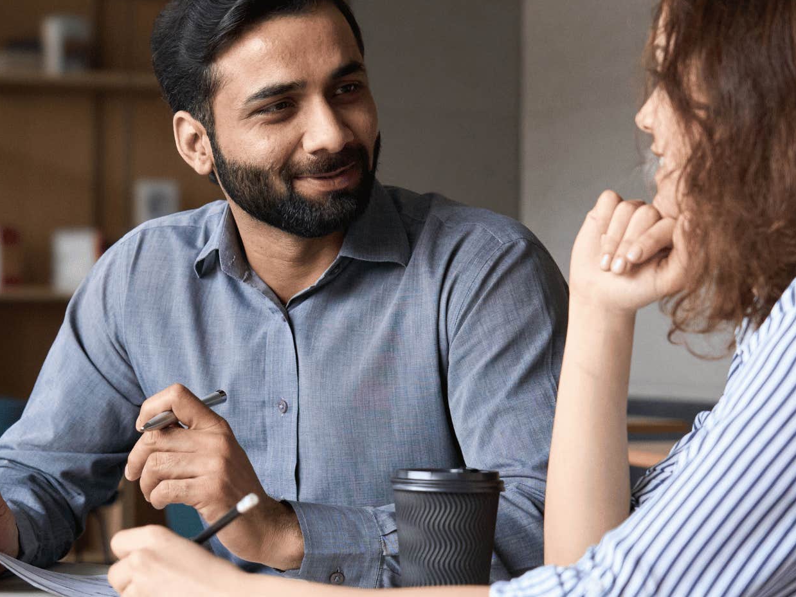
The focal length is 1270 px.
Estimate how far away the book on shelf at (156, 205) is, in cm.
581.2
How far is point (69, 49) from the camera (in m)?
5.609
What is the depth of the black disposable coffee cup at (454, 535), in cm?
109.1
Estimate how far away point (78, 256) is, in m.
5.594
